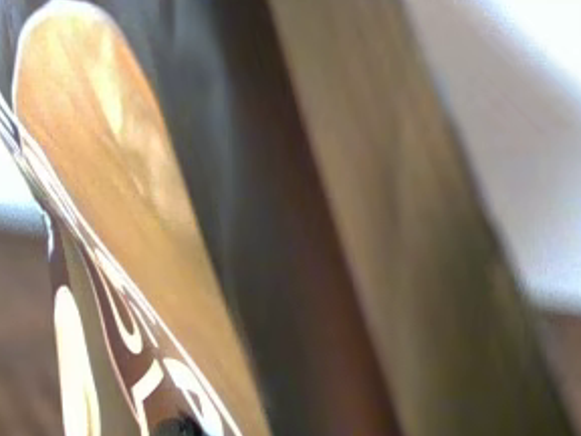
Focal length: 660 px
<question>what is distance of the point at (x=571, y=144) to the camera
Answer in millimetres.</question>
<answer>I'd say 325 millimetres.</answer>
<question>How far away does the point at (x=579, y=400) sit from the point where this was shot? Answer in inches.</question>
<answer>16.0 inches.</answer>
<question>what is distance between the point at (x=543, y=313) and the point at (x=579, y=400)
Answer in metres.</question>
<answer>About 0.061 metres.</answer>
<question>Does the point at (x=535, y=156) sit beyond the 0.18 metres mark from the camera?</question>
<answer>Yes.</answer>
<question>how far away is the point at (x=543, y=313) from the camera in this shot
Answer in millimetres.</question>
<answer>Approximately 442 millimetres.</answer>
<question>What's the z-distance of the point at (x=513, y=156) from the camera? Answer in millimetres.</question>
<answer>That's 339 millimetres.</answer>
